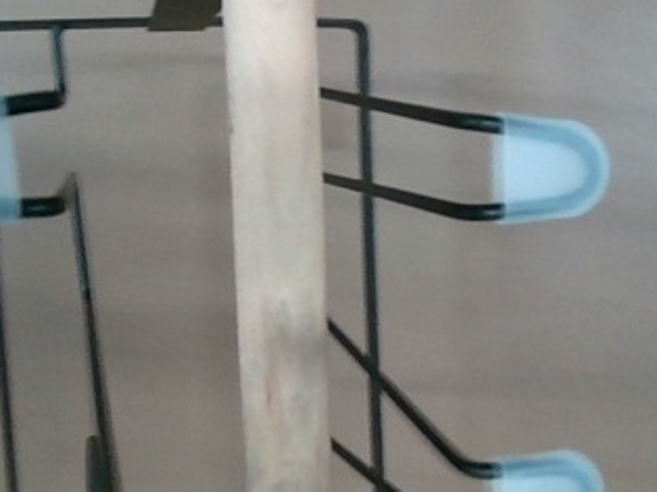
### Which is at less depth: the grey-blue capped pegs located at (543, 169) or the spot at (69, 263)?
the grey-blue capped pegs located at (543, 169)

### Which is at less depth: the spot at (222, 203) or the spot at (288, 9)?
the spot at (288, 9)

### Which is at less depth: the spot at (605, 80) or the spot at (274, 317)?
the spot at (274, 317)

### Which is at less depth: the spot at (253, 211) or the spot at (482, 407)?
the spot at (253, 211)

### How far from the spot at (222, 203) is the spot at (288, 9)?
28.1 cm

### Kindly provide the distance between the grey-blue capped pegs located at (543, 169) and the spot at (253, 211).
7.4 cm

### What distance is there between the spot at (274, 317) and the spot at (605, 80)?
31.8 cm

